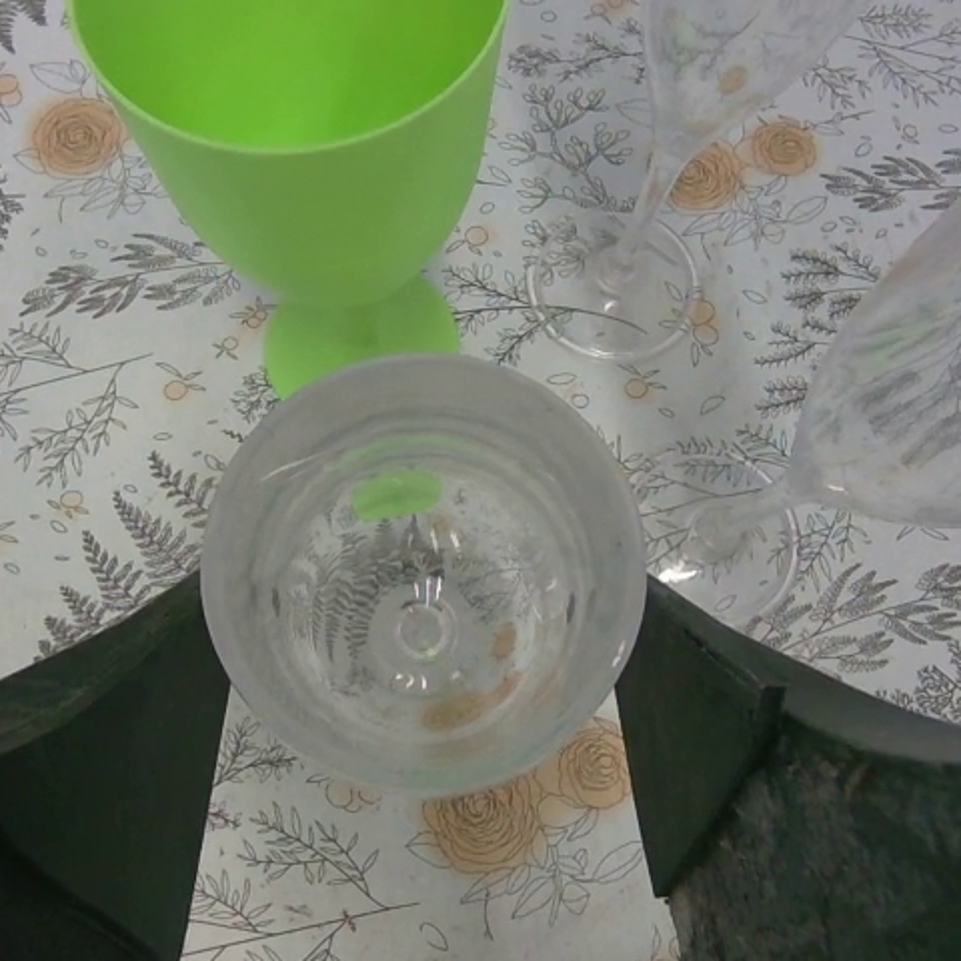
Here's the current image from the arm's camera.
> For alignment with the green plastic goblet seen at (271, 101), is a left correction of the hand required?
yes
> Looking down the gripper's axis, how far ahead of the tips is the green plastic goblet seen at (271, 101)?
The along-axis distance from the fingertips to the green plastic goblet seen at (271, 101) works out to 13.2 cm.
